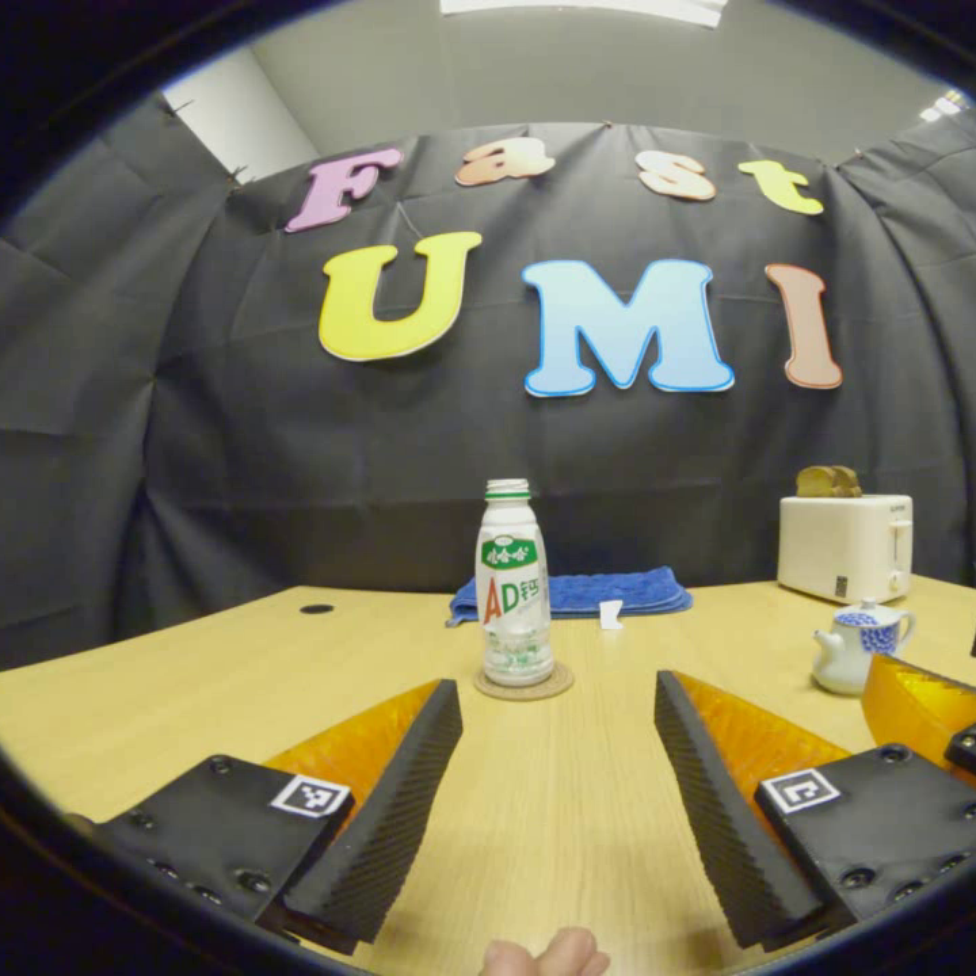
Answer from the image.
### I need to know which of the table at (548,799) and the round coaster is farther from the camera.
the round coaster

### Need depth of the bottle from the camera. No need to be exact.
35 cm

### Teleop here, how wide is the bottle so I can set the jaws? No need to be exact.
6 cm

